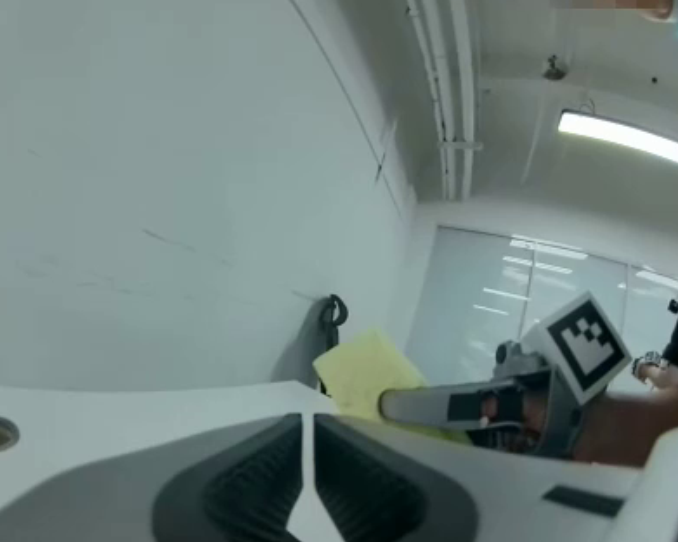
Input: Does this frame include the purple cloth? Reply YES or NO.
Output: NO
Input: The surface at <356, 482> — depth? Use a full sentence.
Output: As far as I can tell, the surface at <356, 482> is 73 mm from the camera.
Input: At which pixel can you see the cloth, and how far away, in millimetres?
Output: <368, 369>, 219 mm
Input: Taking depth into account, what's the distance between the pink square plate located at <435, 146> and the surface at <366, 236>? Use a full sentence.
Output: I don't see the pink square plate anywhere in the frame.
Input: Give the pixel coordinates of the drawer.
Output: I can't tell, because I don't see any drawer.
